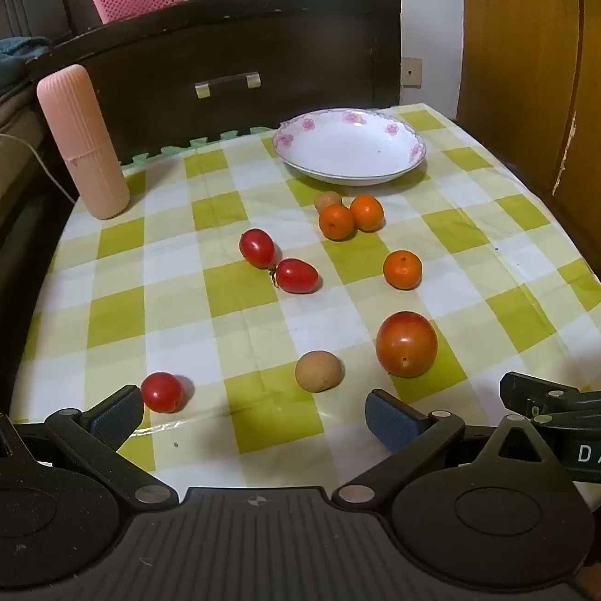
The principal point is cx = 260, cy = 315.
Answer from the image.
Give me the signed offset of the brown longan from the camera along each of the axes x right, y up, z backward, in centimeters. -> 4.0, -3.8, -21.7
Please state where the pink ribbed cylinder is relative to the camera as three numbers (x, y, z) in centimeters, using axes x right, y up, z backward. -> -18.4, 17.9, -30.2
